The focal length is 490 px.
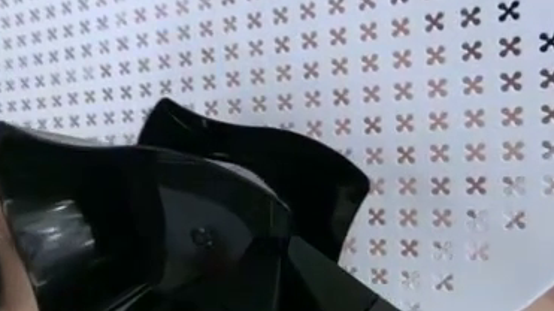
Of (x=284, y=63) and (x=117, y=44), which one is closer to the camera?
(x=284, y=63)

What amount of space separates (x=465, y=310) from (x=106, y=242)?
0.124 m

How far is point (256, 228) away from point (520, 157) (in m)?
0.098

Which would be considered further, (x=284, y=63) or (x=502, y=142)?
(x=284, y=63)

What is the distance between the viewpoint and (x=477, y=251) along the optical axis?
17.0 cm

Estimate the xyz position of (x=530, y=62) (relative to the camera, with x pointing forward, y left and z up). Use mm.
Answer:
(162, -80, 30)

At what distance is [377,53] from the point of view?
0.180 metres

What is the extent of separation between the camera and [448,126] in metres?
0.172

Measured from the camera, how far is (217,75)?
0.674 feet

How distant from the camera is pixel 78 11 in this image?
232mm

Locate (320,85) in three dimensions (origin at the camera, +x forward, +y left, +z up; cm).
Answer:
(18.9, -1.6, 2.6)

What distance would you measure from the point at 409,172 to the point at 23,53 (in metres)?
0.205

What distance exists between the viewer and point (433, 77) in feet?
0.567

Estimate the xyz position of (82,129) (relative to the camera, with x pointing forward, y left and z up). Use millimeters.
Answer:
(235, 97, 13)

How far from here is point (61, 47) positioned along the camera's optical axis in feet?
0.781

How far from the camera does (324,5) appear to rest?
186 mm

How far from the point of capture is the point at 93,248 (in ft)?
0.420

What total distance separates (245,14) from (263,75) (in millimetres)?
26

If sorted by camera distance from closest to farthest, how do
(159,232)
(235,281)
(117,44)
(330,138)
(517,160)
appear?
(235,281) < (159,232) < (517,160) < (330,138) < (117,44)

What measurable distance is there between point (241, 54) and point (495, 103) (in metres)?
0.096

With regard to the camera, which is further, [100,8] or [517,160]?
[100,8]

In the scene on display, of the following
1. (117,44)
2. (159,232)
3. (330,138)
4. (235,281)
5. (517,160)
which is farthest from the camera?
(117,44)

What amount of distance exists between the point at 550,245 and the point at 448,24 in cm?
8.0
